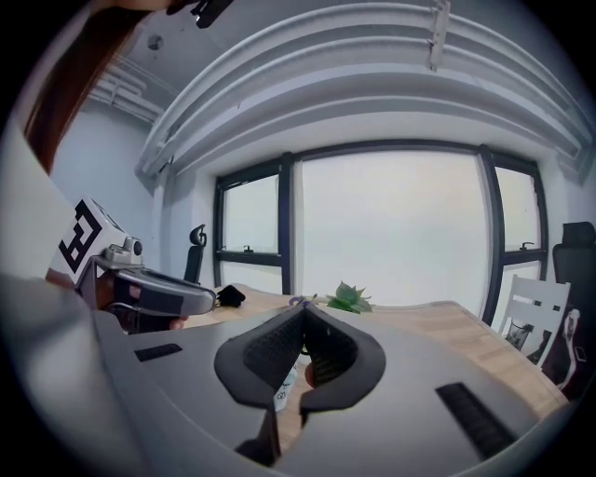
closest to cam between point [301, 123] and point [305, 256]?
point [301, 123]
What depth would a depth sensor at the camera report for point [256, 130]? (in m)
0.909 metres
What is the depth separation between point [315, 225] and point [248, 281], the farther of the two? (in m)
0.200 metres
